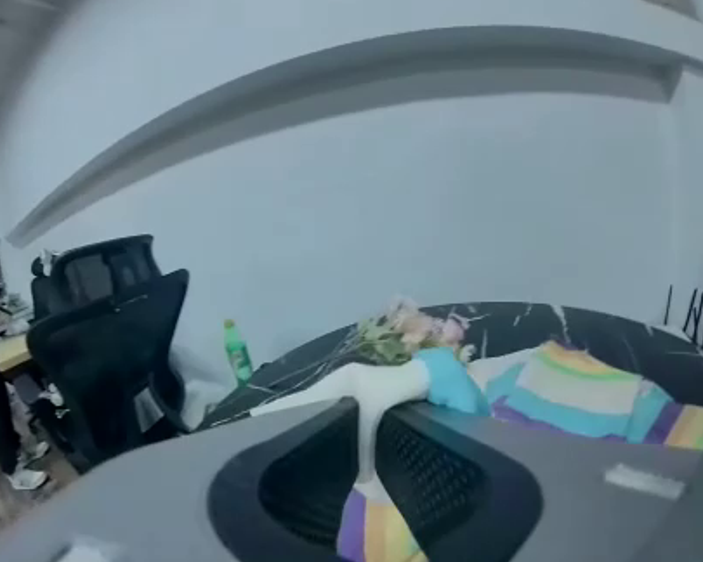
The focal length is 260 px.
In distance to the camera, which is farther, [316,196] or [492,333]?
[316,196]

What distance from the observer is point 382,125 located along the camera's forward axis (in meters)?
0.782

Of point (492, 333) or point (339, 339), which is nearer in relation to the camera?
point (492, 333)

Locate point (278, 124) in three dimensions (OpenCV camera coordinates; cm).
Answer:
(-26.9, -57.0, 84.8)

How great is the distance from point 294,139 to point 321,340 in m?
0.715

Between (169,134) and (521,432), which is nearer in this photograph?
(521,432)

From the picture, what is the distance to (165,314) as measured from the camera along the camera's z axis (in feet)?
2.450

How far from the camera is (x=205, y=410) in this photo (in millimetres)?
997

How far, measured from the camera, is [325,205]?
0.894 meters

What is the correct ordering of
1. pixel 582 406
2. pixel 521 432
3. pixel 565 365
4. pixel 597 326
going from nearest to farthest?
1. pixel 521 432
2. pixel 582 406
3. pixel 565 365
4. pixel 597 326

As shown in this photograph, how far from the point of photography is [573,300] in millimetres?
797

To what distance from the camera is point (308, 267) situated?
0.969 meters

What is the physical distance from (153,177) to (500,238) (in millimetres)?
1489

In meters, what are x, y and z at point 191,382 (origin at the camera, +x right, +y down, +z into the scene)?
(-0.821, 0.527, 1.198)

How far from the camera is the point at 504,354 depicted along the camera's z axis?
0.390 metres

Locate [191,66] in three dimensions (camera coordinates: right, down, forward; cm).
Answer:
(-58.7, -76.8, 69.9)

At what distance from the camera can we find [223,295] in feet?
3.570

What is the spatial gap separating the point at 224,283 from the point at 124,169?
33.77 inches

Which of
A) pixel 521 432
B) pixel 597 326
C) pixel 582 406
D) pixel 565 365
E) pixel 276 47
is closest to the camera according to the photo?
pixel 521 432

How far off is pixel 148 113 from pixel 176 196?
373 mm

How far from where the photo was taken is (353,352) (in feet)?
1.585

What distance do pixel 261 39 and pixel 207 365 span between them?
4.658ft

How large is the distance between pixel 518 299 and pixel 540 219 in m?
0.292
